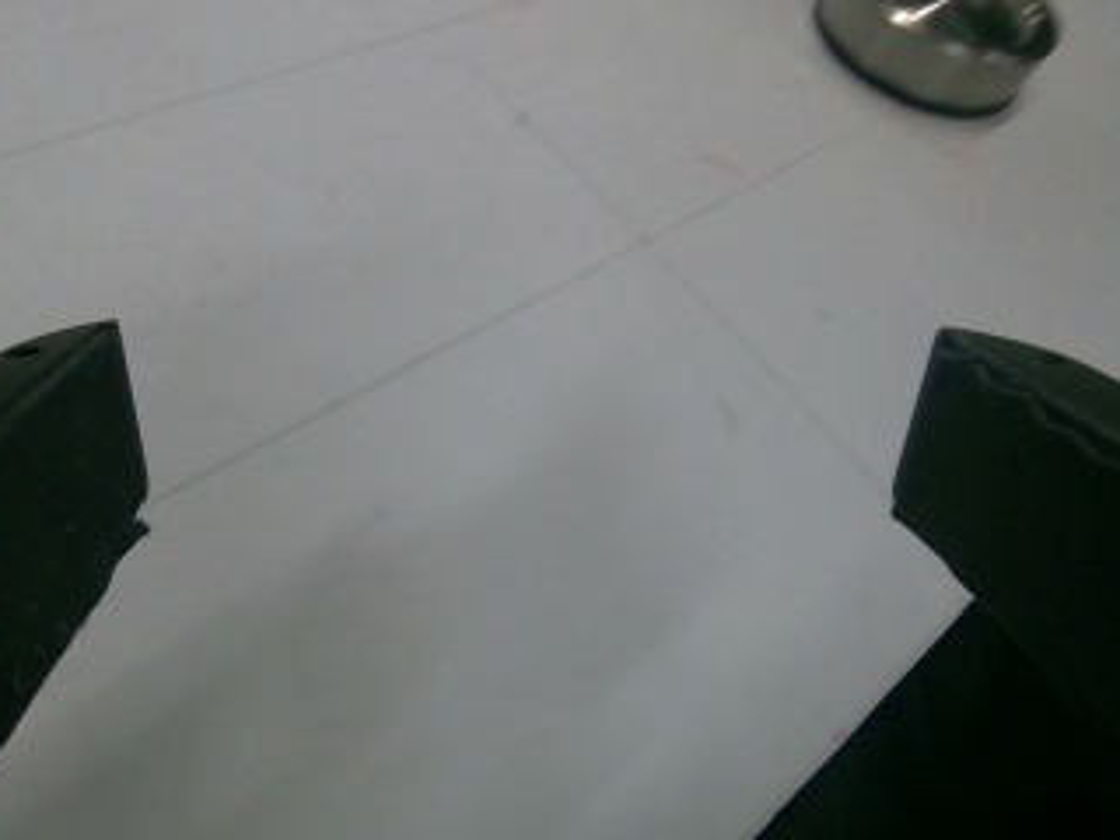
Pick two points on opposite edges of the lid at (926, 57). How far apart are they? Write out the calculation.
Actual span ~ 6.0 cm
Endpoints: (841, 57), (1044, 57)
Span in pixels = 1044 - 841 = 203 px
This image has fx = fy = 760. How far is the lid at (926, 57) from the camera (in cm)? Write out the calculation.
Distance = focal length * actual span / span in pixels = 760 * 6.0 / 203 = 22.5 cm
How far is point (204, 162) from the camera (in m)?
0.18
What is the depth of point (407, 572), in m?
0.14
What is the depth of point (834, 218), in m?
0.21
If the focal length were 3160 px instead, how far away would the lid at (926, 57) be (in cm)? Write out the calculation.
Distance = focal length * actual span / span in pixels = 3160 * 6.0 / 203 = 93.4 cm
